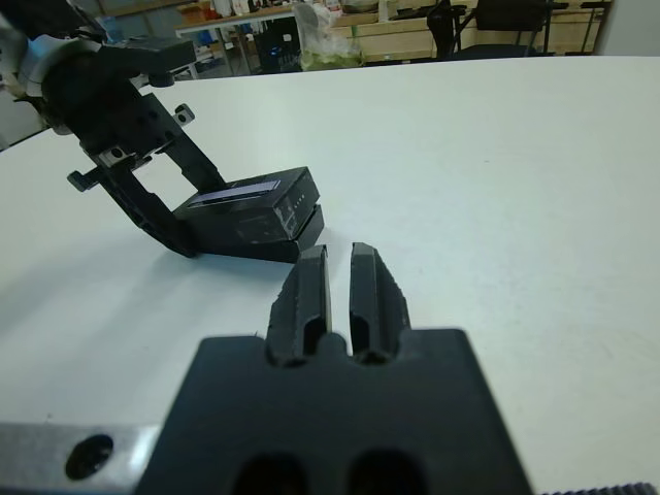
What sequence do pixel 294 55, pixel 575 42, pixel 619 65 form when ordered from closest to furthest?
pixel 619 65, pixel 575 42, pixel 294 55

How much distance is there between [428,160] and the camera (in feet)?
1.009

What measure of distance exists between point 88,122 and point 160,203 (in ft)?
0.202

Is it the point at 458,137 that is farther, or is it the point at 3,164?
the point at 3,164

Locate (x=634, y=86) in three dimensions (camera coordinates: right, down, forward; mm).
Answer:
(386, -235, 385)

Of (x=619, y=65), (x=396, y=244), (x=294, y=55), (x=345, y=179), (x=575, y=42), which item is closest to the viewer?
(x=396, y=244)

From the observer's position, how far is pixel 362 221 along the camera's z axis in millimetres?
248

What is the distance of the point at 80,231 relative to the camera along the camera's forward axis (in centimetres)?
29.6

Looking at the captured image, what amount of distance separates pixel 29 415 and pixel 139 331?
0.218 ft

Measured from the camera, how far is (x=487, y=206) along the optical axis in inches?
9.44

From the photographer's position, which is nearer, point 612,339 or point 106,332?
point 612,339

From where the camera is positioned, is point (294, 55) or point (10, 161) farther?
point (294, 55)

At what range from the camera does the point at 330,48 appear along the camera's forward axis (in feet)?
6.870

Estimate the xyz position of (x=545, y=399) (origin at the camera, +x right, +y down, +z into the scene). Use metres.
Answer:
(0.090, 0.059, 0.134)

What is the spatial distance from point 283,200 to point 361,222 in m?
0.075

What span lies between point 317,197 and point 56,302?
0.684 ft

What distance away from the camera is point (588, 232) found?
20.5 cm

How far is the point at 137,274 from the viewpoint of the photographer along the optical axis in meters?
0.235

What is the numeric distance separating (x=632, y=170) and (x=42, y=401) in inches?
17.56

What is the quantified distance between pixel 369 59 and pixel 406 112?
85.98 inches

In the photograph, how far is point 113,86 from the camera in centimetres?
18.6

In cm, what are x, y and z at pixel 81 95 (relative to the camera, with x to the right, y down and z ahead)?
(-15.2, -10.0, 17.6)

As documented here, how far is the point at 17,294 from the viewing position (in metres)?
0.237
